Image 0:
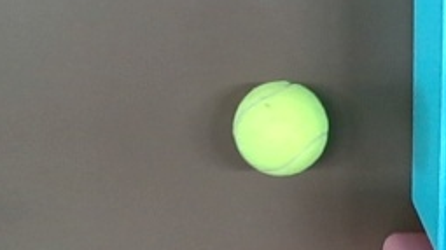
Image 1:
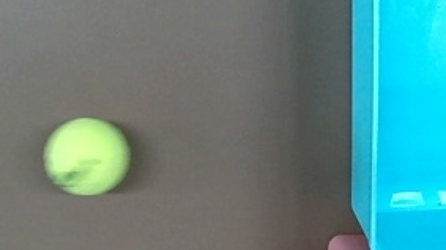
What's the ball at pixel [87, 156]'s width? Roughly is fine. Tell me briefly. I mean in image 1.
3 in or so.
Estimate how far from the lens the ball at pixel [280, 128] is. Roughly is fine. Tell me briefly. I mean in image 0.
It's about 18 in away.
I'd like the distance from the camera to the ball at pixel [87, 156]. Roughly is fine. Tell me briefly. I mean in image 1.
Estimated at 20 in.
